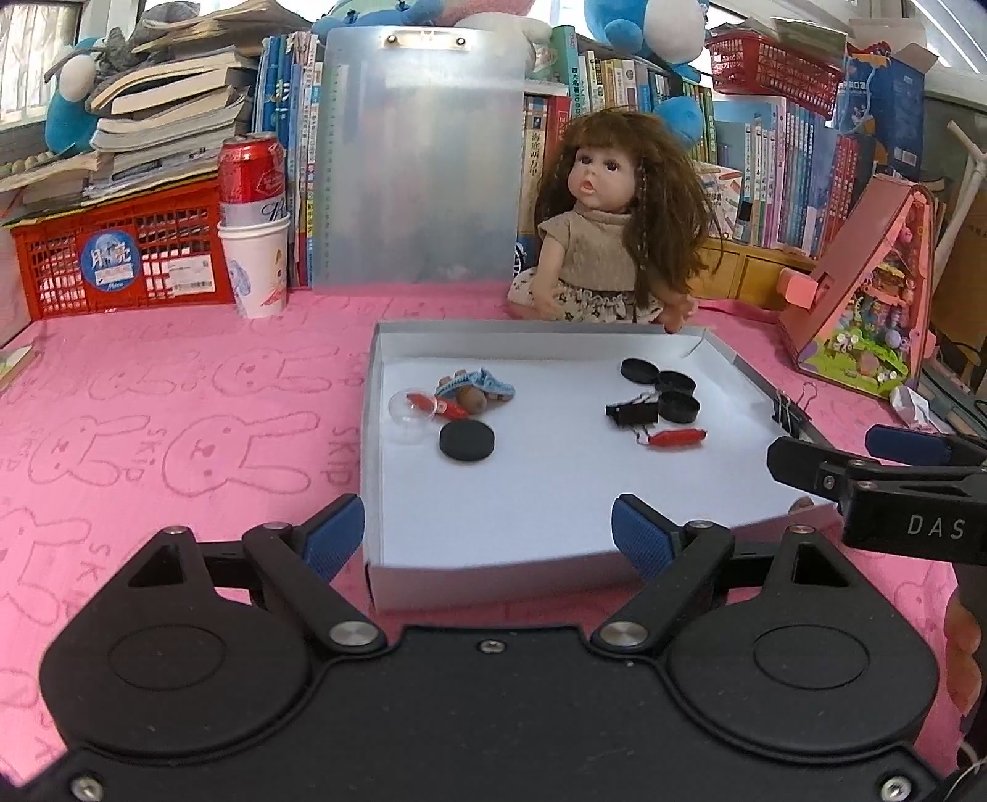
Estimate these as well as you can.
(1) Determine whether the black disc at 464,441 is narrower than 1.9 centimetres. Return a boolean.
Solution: false
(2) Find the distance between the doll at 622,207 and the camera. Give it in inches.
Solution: 16.0 inches
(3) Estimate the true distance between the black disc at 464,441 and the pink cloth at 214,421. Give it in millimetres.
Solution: 175 millimetres
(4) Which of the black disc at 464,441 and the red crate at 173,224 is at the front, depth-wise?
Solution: the black disc
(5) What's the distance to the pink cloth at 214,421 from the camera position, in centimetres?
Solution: 27.6 centimetres
